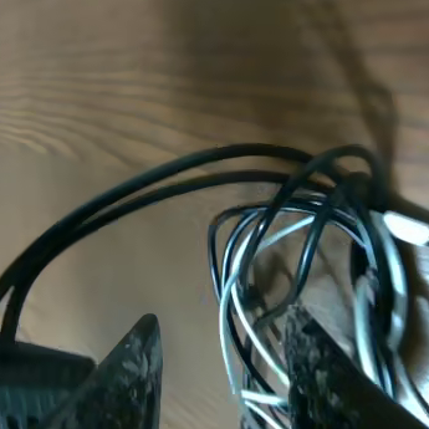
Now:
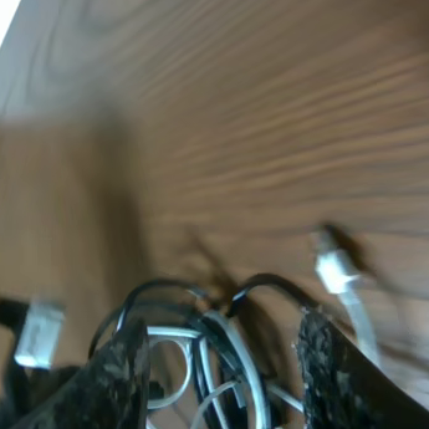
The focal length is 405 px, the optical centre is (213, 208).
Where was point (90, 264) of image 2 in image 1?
[152, 125]
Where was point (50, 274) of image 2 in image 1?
[50, 140]
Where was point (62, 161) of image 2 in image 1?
out of view
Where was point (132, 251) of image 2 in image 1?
[284, 103]
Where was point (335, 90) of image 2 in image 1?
out of view
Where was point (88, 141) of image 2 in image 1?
out of view
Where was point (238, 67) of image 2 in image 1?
out of view
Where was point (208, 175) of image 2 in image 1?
out of view
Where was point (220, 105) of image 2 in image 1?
out of view
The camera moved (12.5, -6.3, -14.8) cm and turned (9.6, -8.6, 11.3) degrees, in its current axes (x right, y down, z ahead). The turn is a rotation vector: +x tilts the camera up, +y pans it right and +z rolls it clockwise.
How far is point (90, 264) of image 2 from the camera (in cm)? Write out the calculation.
In image 1: (152, 125)
Lens distortion: small
With the camera's turn undone = (152, 125) rotated by (-9.6, 8.6, -11.3) degrees = (206, 201)
Shift in x = 206 - 90 = 116 px
Pixels from centre = 206 - 213 = -7 px
Depth = (focal length * move right - pixels from centre * move ahead) / shift = (405 * 12.5 - (-7) * (-14.8)) / 116 = (5062.5 - 103.6) / 116 = 4958.9 / 116 = 42.7 cm
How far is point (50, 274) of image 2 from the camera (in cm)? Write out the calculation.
In image 1: (50, 140)
Lens distortion: small
With the camera's turn undone = (50, 140) rotated by (-9.6, 8.6, -11.3) degrees = (115, 235)
Shift in x = 115 - 50 = 65 px
Pixels from centre = 115 - 213 = -98 px
Depth = (focal length * move right - pixels from centre * move ahead) / shift = (405 * 12.5 - (-98) * (-14.8)) / 65 = (5062.5 - 1450.4) / 65 = 3612.1 / 65 = 55.6 cm
